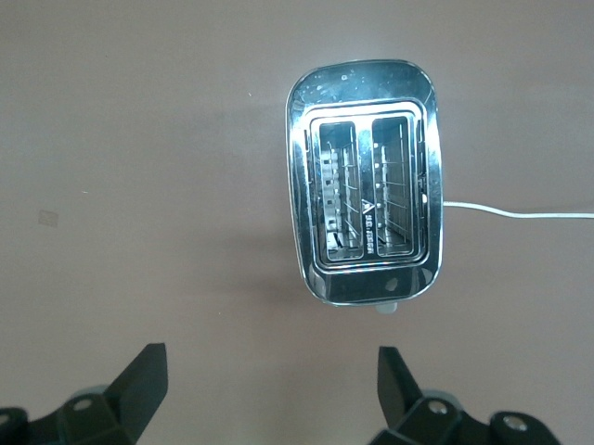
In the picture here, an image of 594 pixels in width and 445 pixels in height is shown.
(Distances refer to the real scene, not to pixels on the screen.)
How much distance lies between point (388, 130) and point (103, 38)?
436 mm

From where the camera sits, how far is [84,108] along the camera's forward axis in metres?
0.527

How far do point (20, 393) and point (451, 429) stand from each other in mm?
747

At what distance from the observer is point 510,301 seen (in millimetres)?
571

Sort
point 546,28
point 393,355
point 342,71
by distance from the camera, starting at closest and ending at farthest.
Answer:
point 393,355
point 342,71
point 546,28

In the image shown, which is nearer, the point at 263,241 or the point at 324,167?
the point at 324,167

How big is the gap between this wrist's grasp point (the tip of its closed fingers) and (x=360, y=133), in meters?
0.253

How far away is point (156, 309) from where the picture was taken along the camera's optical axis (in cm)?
57.4

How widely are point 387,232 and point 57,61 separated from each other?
20.73 inches

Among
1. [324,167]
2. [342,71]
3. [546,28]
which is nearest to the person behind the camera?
[342,71]

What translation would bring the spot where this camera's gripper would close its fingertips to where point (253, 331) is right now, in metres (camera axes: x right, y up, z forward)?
(-0.063, -0.114, 0.416)

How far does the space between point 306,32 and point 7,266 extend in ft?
1.914

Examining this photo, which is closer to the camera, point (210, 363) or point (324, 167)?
point (324, 167)

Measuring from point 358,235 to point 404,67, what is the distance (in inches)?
6.79

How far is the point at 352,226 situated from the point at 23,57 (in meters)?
0.534

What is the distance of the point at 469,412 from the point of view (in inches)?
23.69

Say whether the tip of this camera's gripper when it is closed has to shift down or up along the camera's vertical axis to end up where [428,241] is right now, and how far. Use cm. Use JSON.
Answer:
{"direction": "up", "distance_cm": 4.2}

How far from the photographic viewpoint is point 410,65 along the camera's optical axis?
0.346 m

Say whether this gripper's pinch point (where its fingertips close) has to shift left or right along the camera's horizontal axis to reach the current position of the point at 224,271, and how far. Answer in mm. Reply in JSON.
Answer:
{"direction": "left", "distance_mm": 107}

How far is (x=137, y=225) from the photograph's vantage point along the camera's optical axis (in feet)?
1.815

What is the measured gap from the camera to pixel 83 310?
574 mm

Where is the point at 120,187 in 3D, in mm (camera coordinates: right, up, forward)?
(-273, 55, 545)

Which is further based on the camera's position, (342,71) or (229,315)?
(229,315)

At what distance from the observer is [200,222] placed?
55.2 cm

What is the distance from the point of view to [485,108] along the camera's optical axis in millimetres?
526

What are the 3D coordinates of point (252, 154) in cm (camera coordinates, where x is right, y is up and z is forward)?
(-6.9, 10.4, 53.7)

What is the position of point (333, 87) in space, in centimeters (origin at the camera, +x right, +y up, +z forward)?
(3.3, 13.2, 34.7)
